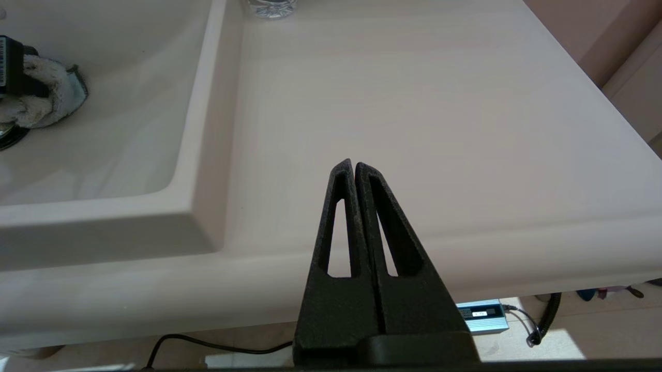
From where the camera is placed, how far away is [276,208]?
10.56 inches

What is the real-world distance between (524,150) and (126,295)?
1.109ft

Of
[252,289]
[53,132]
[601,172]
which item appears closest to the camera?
[252,289]

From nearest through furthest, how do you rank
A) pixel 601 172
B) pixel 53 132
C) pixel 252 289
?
1. pixel 252 289
2. pixel 601 172
3. pixel 53 132

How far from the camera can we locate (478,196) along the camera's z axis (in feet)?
0.898

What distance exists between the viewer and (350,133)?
32.2cm

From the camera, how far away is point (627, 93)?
0.661 metres

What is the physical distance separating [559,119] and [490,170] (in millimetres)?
107

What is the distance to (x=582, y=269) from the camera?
0.240 m

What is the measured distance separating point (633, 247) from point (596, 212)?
0.034m

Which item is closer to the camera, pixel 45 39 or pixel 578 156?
pixel 578 156

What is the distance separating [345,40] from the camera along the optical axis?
42.6 cm

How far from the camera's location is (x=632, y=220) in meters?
0.247

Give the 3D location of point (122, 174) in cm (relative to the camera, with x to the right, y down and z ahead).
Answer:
(-20.6, -1.3, 32.3)

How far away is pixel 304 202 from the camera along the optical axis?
27.2 cm

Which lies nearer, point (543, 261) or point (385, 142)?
point (543, 261)

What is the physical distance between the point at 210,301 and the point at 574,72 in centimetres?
43.3

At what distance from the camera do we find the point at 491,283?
0.783ft

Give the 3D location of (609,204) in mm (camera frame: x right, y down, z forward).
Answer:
(223, 14, 266)

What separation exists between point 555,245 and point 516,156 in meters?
0.095

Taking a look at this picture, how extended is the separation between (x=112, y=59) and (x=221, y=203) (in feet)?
1.086

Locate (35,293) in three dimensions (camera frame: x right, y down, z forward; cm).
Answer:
(-18.9, 6.7, 21.0)

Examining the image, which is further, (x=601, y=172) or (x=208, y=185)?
(x=601, y=172)
